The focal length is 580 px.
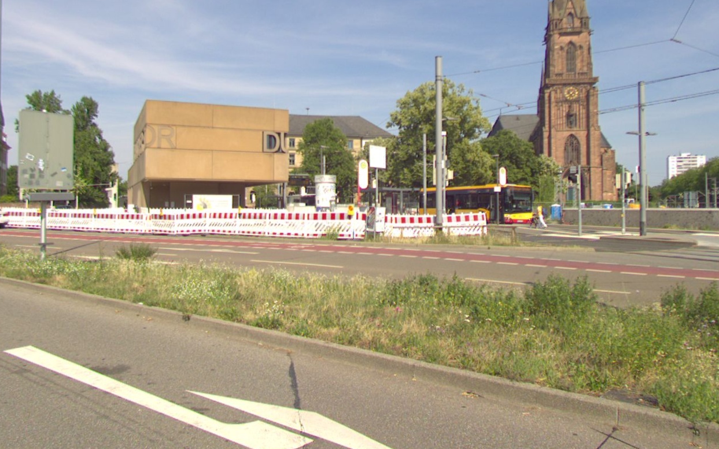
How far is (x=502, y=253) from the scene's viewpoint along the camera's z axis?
1769 cm

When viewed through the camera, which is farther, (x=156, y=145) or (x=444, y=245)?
(x=156, y=145)

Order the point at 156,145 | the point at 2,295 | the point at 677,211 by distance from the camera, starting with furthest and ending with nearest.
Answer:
the point at 677,211 > the point at 156,145 > the point at 2,295

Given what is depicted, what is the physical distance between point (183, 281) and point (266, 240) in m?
12.7

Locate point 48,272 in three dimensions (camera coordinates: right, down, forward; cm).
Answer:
(-553, 83, 1006)

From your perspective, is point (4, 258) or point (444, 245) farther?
point (444, 245)

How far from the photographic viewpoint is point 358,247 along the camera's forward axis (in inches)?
765

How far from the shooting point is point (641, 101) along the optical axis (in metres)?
27.7

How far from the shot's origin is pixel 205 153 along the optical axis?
3552cm

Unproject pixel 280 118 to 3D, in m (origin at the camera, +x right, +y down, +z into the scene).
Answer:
(-5.26, -6.83, 37.51)

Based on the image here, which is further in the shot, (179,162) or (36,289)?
(179,162)

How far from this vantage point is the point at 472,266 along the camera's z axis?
46.3 feet

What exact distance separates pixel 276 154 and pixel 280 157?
339mm

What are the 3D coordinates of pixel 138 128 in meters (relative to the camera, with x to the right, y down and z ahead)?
(-15.79, -6.62, 39.99)

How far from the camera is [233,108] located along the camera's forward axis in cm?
3623

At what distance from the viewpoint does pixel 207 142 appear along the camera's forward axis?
35607 mm

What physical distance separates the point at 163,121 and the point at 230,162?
4.77 metres

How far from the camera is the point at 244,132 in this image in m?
36.6

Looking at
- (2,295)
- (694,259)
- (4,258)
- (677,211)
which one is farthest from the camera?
(677,211)

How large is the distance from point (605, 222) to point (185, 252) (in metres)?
36.9

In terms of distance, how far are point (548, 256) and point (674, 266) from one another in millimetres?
3247

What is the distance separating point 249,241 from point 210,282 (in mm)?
14134

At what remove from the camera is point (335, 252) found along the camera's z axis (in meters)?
17.8
